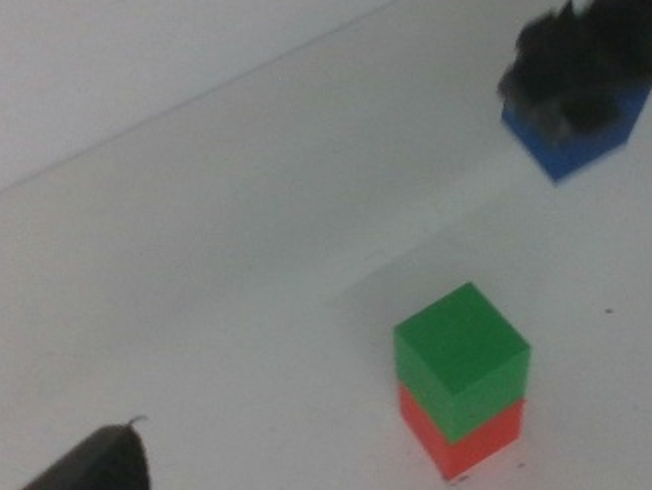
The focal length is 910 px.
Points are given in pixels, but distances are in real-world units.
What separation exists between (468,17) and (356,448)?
387mm

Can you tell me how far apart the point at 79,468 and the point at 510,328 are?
0.370 metres

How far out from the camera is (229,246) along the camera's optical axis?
62.7cm

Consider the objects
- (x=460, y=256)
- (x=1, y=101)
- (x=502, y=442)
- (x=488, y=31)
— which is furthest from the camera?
(x=488, y=31)

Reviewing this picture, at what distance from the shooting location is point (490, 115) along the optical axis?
0.669 m

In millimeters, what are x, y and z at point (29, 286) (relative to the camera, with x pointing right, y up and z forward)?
(-197, -28, 628)

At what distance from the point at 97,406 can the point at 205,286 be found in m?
0.102

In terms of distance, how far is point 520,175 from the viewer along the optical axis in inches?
24.79

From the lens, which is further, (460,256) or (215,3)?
(215,3)

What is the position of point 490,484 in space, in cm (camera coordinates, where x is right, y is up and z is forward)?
(9.1, -13.3, 49.7)

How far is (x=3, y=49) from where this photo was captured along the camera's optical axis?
24.18 inches

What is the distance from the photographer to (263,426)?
538mm

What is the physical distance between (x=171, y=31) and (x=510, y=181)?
269 millimetres

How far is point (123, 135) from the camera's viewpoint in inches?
27.73

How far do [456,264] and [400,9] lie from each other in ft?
0.878

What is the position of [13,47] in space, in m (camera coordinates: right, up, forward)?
(-0.202, 0.129, 0.617)

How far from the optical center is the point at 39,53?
629 mm

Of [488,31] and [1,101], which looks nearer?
[1,101]

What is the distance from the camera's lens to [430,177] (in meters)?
0.640

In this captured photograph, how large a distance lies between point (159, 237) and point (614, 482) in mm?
340

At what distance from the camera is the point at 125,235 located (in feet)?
2.111

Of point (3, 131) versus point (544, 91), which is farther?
point (3, 131)

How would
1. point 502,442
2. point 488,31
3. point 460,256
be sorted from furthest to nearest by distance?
point 488,31 → point 460,256 → point 502,442
